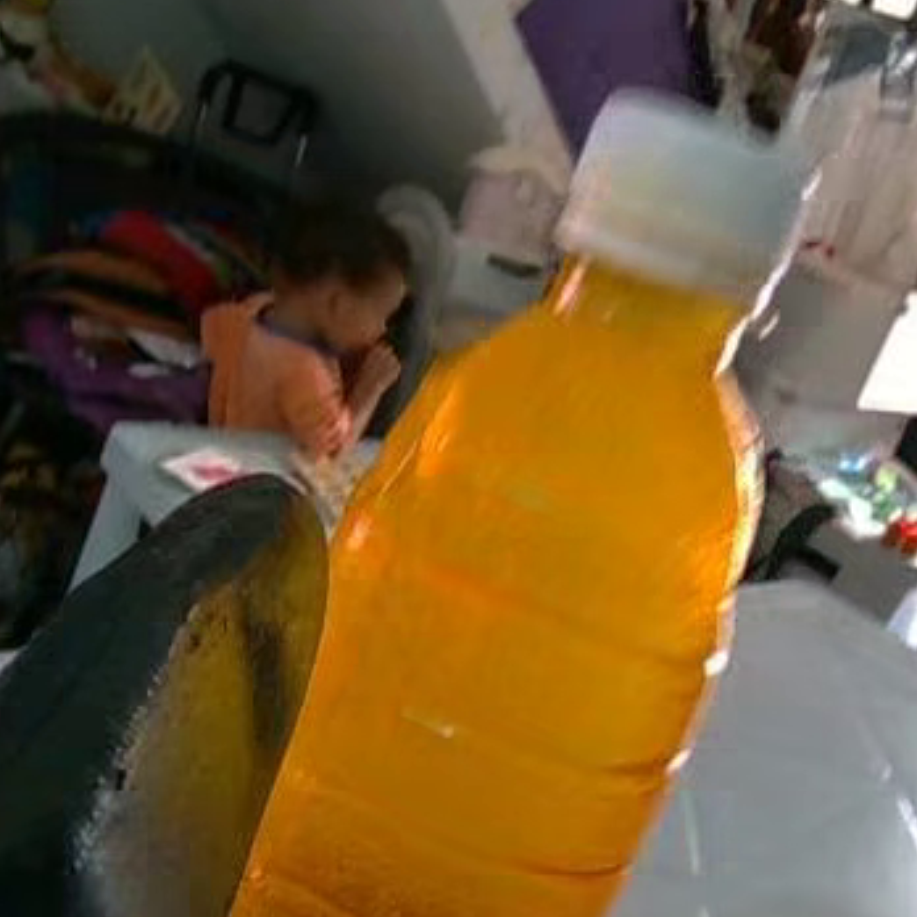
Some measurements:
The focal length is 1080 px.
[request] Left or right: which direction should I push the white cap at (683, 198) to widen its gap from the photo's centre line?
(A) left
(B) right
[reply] (B)
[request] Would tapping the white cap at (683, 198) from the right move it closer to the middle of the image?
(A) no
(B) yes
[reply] (B)
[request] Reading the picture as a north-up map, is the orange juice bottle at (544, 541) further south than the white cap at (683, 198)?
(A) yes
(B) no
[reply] (A)
